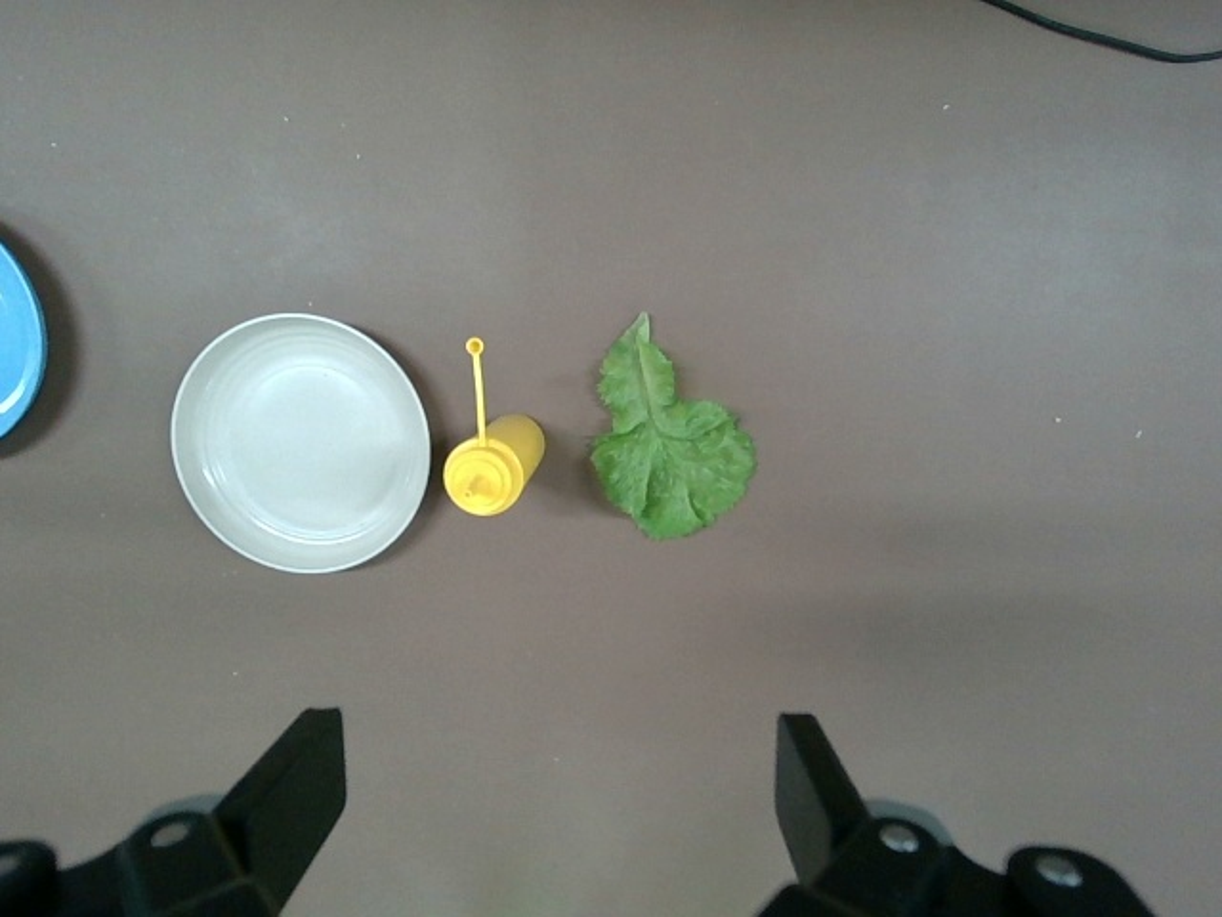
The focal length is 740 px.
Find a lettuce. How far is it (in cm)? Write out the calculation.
Pixel: (676, 459)
Endpoints: (602, 376), (719, 514)
Size in pixels = √((719 - 602)² + (514 - 376)²) = 181 px
True size ≈ 14.1 cm
Depth = focal length · true size / size in pixels = 740 · 14.1 / 181 = 57.6 cm
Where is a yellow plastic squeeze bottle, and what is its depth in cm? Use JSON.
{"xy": [489, 469], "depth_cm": 42.5}
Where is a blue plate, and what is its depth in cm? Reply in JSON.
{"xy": [23, 329], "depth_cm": 55.4}
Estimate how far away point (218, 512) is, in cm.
57.5
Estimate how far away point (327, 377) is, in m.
0.567
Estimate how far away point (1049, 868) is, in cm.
9.6
